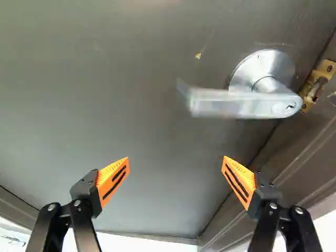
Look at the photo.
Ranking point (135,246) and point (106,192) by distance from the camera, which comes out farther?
point (135,246)
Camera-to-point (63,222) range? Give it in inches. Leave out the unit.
4.0
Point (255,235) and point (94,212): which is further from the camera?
point (94,212)
